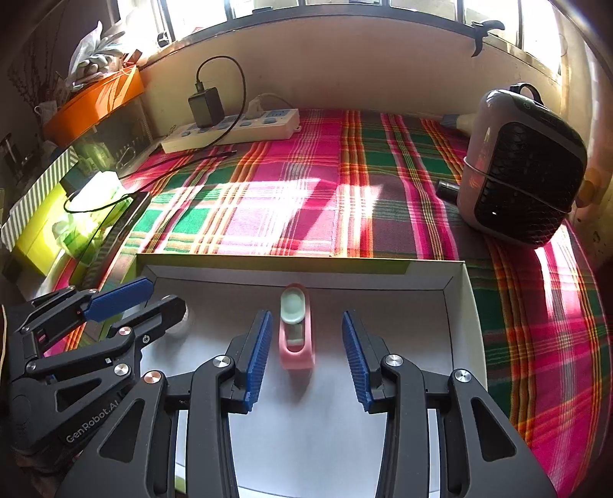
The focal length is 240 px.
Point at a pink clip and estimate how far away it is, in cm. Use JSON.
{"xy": [297, 357], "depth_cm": 11.8}
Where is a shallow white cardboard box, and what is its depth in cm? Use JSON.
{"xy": [307, 439], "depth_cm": 10.5}
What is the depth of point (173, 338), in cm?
14.9
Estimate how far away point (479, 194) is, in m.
0.148
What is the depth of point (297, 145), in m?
0.297
